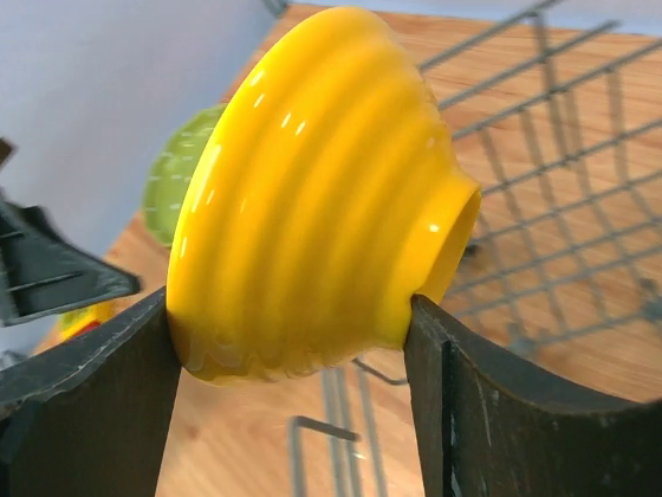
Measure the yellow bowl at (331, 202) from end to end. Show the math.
Physical size ≈ 9.6 cm
Opposite edges: (251, 379), (403, 49)
Apparent size = √((403 - 251)² + (379 - 49)²) = 363 px
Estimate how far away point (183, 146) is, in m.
0.67
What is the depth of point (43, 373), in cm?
8.4
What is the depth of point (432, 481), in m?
0.11
